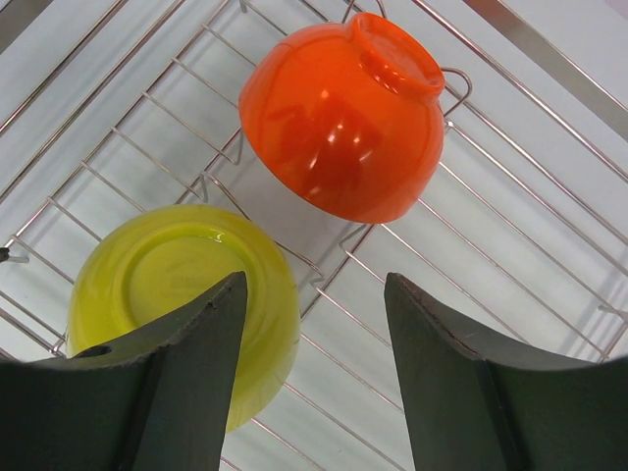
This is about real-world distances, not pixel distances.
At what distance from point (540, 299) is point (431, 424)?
0.811ft

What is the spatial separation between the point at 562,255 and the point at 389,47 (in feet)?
0.746

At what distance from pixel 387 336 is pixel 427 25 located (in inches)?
9.47

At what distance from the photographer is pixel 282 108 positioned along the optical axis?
0.171 metres

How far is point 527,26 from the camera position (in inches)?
7.16

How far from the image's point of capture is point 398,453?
274 millimetres

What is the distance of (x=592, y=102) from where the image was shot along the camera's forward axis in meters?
0.192

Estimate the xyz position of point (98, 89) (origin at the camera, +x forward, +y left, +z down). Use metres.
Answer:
(0.264, 0.151, -0.101)

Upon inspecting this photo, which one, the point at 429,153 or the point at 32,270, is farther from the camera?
the point at 32,270

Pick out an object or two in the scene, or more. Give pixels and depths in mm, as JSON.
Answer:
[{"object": "orange bowl", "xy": [340, 119], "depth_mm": 163}, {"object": "yellow bowl", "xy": [168, 275], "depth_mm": 159}, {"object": "dish rack", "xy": [554, 58], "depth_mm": 185}]

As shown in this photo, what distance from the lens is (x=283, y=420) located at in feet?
0.874

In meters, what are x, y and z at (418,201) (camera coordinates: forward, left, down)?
(0.287, -0.077, -0.026)

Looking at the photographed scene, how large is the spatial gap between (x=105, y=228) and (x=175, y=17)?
159 mm

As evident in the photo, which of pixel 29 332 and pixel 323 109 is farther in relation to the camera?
pixel 29 332

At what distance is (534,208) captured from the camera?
29.7 cm

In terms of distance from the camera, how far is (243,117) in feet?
0.605

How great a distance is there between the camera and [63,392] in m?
0.047

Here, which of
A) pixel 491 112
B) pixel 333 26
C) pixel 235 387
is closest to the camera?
pixel 235 387
